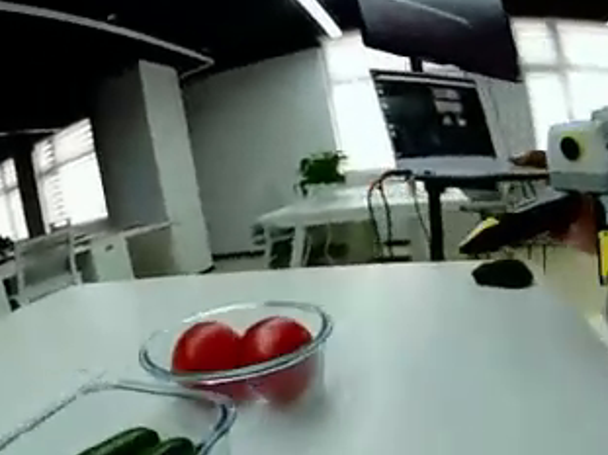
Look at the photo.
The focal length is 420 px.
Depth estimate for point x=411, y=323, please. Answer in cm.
Around 48.1 cm.
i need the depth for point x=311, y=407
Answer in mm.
Around 322 mm.
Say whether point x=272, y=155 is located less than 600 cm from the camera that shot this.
Yes.
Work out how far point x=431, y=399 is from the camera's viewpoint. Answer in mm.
Around 311 mm.
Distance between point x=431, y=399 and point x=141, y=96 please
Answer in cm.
Around 418.8 cm.
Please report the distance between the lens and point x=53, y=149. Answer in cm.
Around 453.0 cm.
